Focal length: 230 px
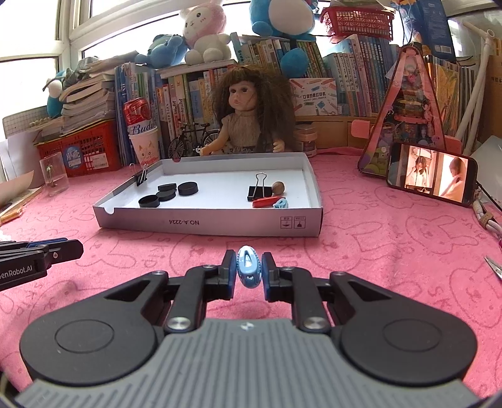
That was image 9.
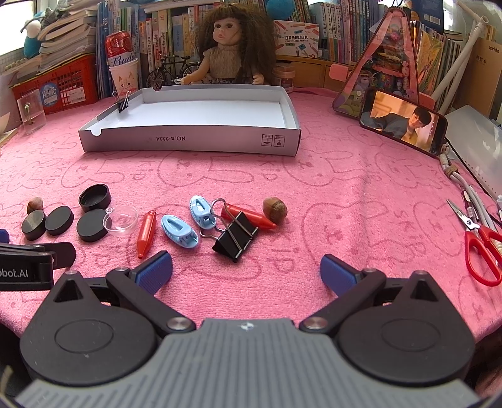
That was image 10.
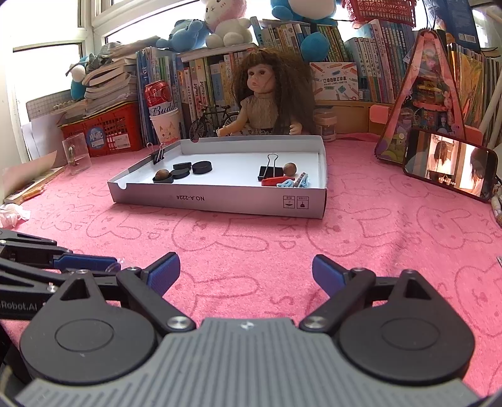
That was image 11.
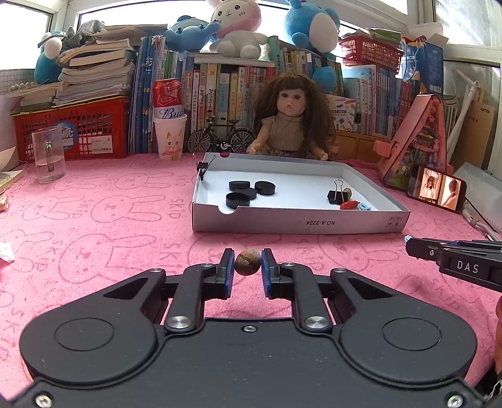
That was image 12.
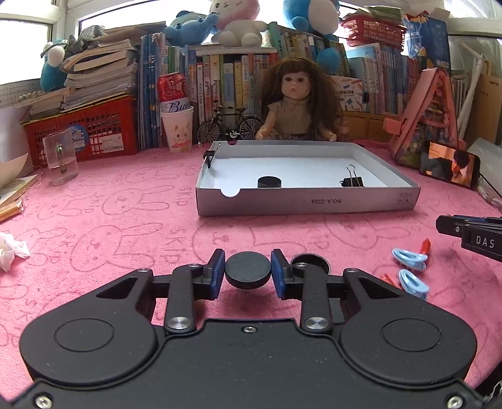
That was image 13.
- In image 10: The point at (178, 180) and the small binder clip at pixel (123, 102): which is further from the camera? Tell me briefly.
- The small binder clip at pixel (123, 102) is the farther one.
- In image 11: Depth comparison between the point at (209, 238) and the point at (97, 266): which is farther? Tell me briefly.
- Looks like the point at (209, 238).
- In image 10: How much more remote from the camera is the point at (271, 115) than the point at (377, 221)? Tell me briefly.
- Roughly 7.5 inches.
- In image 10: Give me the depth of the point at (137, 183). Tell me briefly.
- Depth: 9.0 inches.
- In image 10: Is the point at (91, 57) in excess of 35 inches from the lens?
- no
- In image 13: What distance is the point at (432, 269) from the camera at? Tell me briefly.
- Roughly 7.0 inches from the viewpoint.
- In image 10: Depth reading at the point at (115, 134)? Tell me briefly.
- The camera is 10.4 inches from the point at (115, 134).
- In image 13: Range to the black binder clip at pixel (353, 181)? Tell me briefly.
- It's about 13.3 inches away.
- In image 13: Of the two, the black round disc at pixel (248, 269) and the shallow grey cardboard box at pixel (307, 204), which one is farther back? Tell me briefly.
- The shallow grey cardboard box, by depth.
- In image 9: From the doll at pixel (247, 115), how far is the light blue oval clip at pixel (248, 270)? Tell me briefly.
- approx 16.9 inches
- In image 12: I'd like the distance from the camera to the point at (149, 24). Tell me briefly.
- Roughly 17.2 inches.
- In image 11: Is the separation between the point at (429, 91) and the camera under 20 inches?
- yes
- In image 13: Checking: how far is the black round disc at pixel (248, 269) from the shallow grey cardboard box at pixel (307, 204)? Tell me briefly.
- Around 5.9 inches.
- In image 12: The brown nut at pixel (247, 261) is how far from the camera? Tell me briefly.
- It's about 5.6 inches away.
